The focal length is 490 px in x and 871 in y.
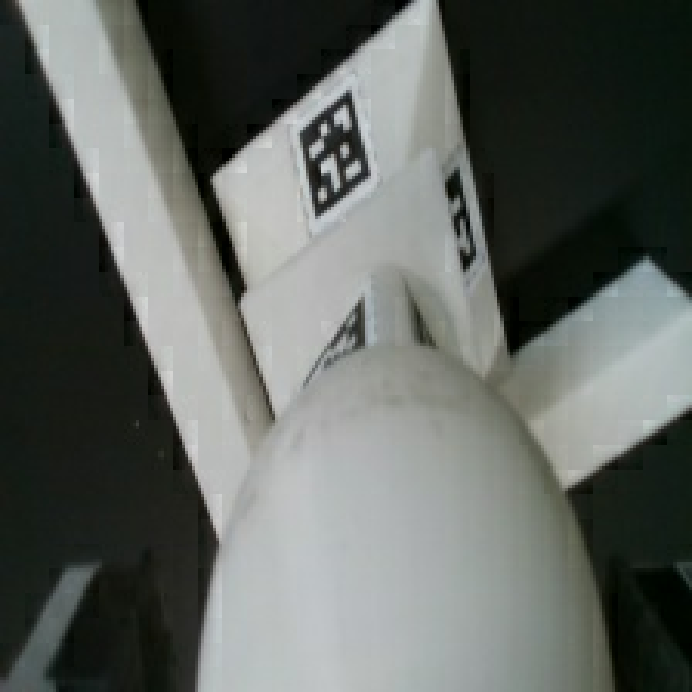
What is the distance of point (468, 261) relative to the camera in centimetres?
17.4

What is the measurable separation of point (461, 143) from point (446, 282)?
5.6cm

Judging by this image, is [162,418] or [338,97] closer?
[338,97]

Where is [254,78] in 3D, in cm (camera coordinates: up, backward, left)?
(5.3, -17.5, 3.4)

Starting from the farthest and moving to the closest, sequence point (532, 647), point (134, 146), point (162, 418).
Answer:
point (162, 418)
point (134, 146)
point (532, 647)

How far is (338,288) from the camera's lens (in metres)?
0.125

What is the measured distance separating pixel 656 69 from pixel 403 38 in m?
0.094

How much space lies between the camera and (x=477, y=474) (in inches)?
2.32

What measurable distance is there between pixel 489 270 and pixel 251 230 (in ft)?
0.287

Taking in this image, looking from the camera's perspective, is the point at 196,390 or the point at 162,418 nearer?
the point at 196,390

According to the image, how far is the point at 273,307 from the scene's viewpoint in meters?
0.127

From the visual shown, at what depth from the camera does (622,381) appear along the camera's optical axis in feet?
0.548

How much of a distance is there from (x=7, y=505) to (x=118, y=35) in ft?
0.442

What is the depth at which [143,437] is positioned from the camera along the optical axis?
20.4 cm

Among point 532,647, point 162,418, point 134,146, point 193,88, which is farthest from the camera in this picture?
point 162,418

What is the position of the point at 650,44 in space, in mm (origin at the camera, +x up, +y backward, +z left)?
(59, -174, -107)

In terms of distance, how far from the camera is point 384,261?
123 millimetres

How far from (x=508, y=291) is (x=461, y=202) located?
36mm

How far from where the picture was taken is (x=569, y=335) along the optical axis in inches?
7.33

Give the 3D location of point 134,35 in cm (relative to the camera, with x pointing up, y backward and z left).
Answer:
(5.6, -16.1, 7.1)

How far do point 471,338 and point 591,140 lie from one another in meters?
0.087

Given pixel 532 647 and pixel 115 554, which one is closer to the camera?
pixel 532 647

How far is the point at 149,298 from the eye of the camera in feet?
0.523
